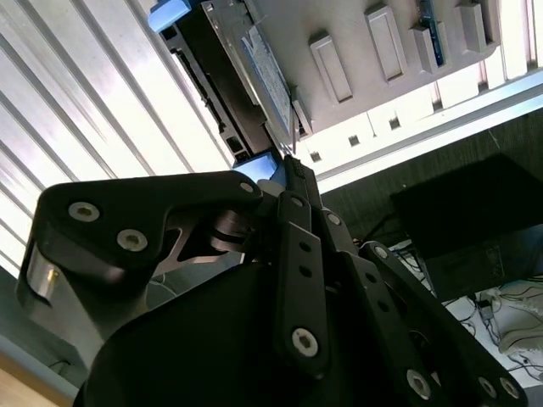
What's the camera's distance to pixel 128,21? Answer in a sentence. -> The depth of pixel 128,21 is 10.7 in.
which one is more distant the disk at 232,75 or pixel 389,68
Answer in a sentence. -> Of the disk at 232,75 and pixel 389,68, the one farther from the camera is pixel 389,68.
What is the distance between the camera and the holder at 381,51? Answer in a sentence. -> The holder at 381,51 sits 10.4 in from the camera.
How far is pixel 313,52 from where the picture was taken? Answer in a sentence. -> The z-distance from the camera to pixel 313,52 is 10.4 in.
